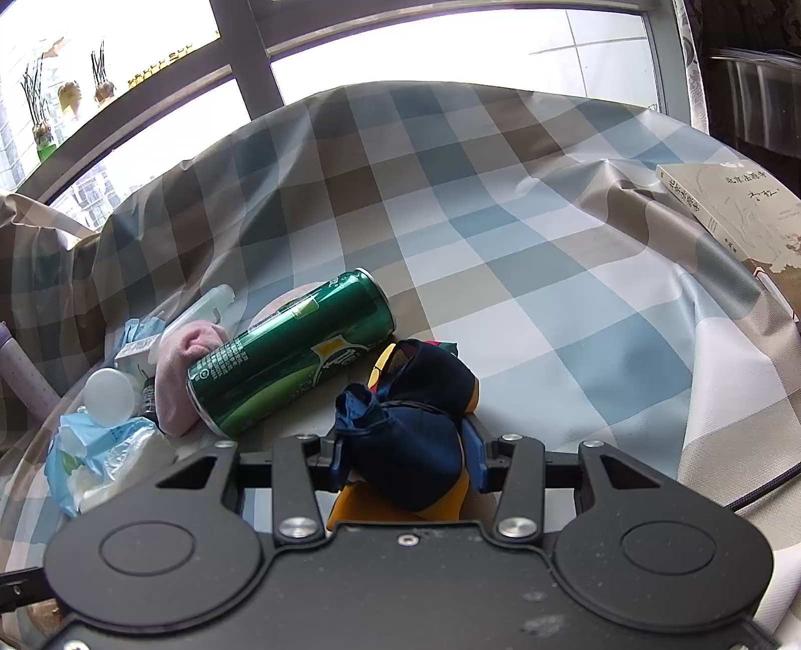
- How much is the width of the green can at x=324, y=330?
- ~2.1 in
- Between the green can at x=324, y=330 and the pink sock at x=195, y=339, what's the distance?
- ~3.8 in
- Checking: how far is the pink sock at x=195, y=339 from my camera right now?
- ~9.0 in
